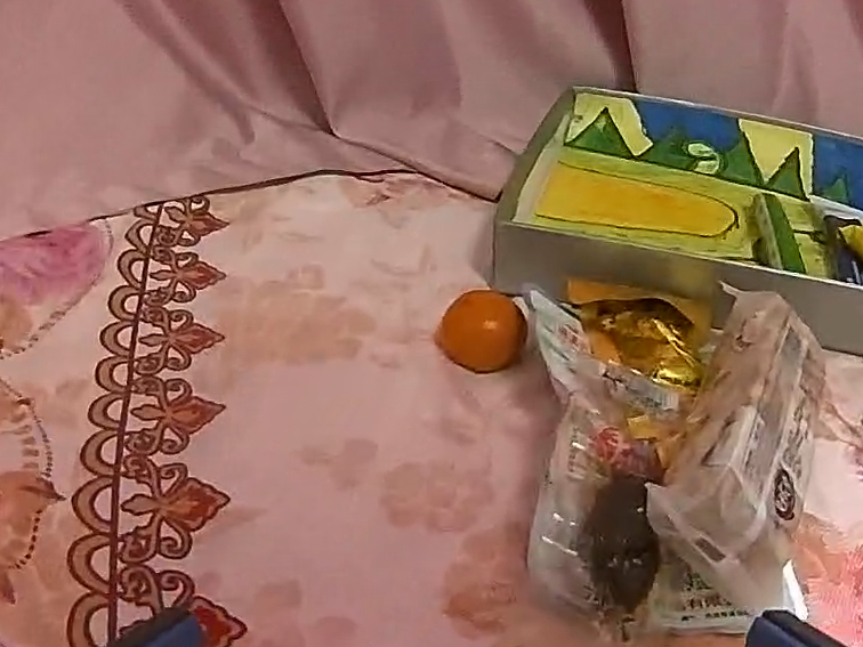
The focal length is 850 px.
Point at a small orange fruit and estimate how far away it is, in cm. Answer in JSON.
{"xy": [480, 333], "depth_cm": 32.8}
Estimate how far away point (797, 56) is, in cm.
54.5
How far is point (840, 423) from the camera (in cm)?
32.6
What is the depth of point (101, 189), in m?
0.416
